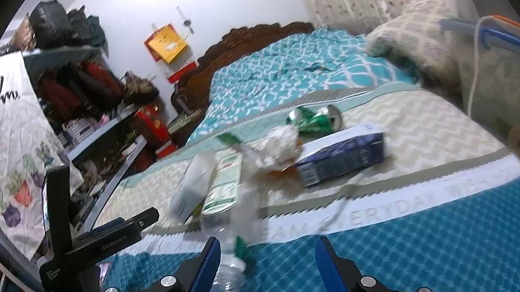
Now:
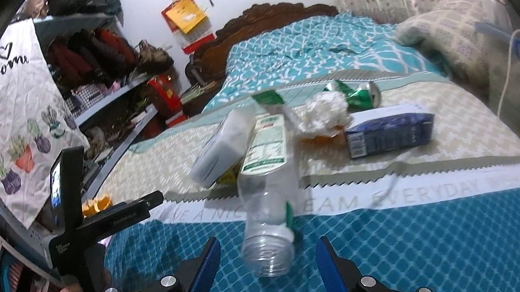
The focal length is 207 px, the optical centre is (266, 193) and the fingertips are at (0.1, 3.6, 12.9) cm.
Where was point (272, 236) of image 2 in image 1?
[226, 265]
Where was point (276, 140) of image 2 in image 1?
[231, 180]
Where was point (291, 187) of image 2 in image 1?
[242, 222]
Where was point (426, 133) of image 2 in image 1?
[378, 152]
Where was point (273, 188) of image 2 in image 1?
[225, 224]
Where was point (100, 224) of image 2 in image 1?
[90, 249]
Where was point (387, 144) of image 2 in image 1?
[339, 169]
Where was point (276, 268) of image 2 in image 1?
[230, 290]
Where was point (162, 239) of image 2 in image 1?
[149, 269]
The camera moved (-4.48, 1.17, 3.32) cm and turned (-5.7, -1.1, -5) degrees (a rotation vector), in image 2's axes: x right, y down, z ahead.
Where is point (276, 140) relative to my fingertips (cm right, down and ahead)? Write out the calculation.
Match in image 1: (231, 180)
Lens distortion: small
Corrected for the turn = (231, 180) rotated by (5.7, 1.1, 5) degrees = (237, 156)
Disparity in x = 237 − 276 = -39 px
Pixels from centre = 237 − 266 = -29 px
Depth = (focal length × move right − pixels from centre × move ahead) ÷ disparity = (207 × (-4.48) − (-29) × 3.32) ÷ (-39) = (-927.36 − (-96.28)) ÷ (-39) = -831.08 ÷ (-39) = 21.3 cm
Right of the camera ≈ 1.1 cm
Down from the camera ≈ -5.6 cm
Offset = (right, down, depth) − fingertips = (1.1, -5.6, 21.3) − (0.1, 3.6, 12.9) = (1.0, -9.2, 8.4) cm
Would the fingertips close on that exact spot? no
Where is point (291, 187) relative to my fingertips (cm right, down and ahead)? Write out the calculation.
Match in image 1: (242, 222)
Lens distortion: small
Corrected for the turn = (242, 222) rotated by (5.7, 1.1, 5) degrees = (245, 199)
Disparity in x = 245 − 291 = -46 px
Pixels from centre = 245 − 266 = -21 px
Depth = (focal length × move right − pixels from centre × move ahead) ÷ disparity = (207 × (-4.48) − (-21) × 3.32) ÷ (-46) = (-927.36 − (-69.72)) ÷ (-46) = -857.64 ÷ (-46) = 18.6 cm
Right of the camera = (x − centre x) × depth ÷ focal length = (291 − 266) × 18.6 ÷ 207 = 2.2 cm
Down from the camera = (y − centre y) × depth ÷ focal length = (187 − 193) × 18.6 ÷ 207 = -0.5 cm
Offset = (right, down, depth) − fingertips = (2.2, -0.5, 18.6) − (0.1, 3.6, 12.9) = (2.1, -4.1, 5.7) cm
Would the fingertips close on that exact spot? no
